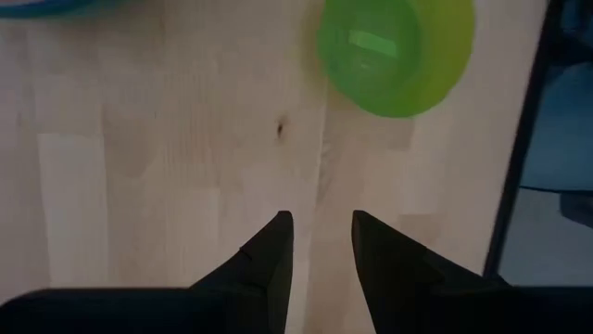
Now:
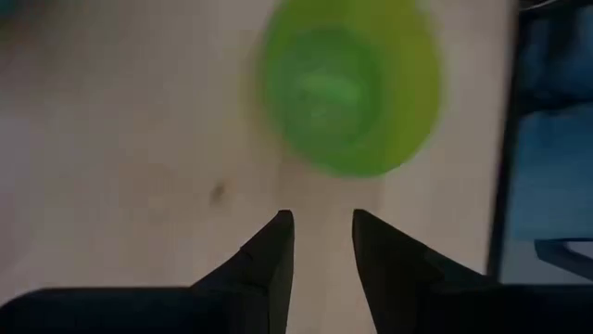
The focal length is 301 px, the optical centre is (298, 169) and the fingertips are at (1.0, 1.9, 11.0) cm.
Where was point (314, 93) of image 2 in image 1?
[358, 46]
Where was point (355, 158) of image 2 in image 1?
[391, 102]
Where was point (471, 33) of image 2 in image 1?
out of view
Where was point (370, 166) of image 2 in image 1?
[403, 109]
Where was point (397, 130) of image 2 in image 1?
[429, 80]
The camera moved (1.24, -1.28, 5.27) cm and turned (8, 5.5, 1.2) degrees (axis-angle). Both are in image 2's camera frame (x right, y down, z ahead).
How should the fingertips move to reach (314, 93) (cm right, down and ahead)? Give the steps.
Match in image 1: (358, 46)
Lens distortion: small, but the parallax is too slight for a reliable depth
Depth by eye ≈ 21.3 cm
Right of the camera = (x - centre x) * depth / focal length = (314 - 298) * 21.3 / 301 = 1.1 cm
Down from the camera = (y - centre y) * depth / focal length = (93 - 169) * 21.3 / 301 = -5.4 cm
Offset = (right, down, depth) - fingertips = (1.1, -5.4, 21.3) - (1.0, 1.9, 11.0) = (0.1, -7.3, 10.3) cm
Is that point where the fingertips would close? no
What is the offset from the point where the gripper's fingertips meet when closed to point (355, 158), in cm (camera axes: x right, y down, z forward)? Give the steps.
Match in image 1: (391, 102)
Lens distortion: small
Corrected for the turn = (391, 102) rotated by (-8, -5.5, -1.2) degrees = (358, 145)
Shift in y = 145 - 158 = -13 px
Pixels from centre = 145 - 169 = -24 px
Depth = (focal length * move down - pixels from centre * move ahead) / shift = (301 * (-1.28) - (-24) * 5.27) / (-13) = (-385.28 - (-126.48)) / (-13) = -258.8 / (-13) = 19.9 cm
Right of the camera = (x - centre x) * depth / focal length = (355 - 298) * 19.9 / 301 = 3.8 cm
Down from the camera = (y - centre y) * depth / focal length = (158 - 169) * 19.9 / 301 = -0.7 cm
Offset = (right, down, depth) - fingertips = (3.8, -0.7, 19.9) - (1.0, 1.9, 11.0) = (2.8, -2.6, 8.9) cm
Is that point where the fingertips would close? no
